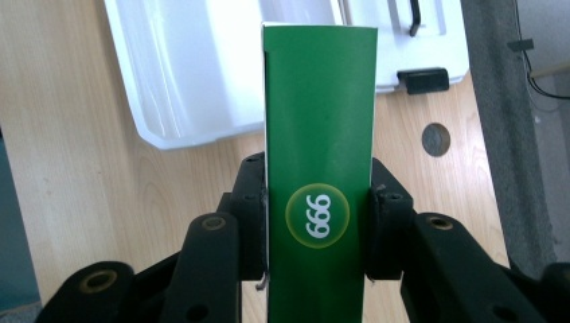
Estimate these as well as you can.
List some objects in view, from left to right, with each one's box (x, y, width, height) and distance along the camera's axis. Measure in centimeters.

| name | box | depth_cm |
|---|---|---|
| white plastic tray | [105, 0, 236, 149] | 34.2 |
| white plastic tray | [340, 0, 129, 93] | 39.2 |

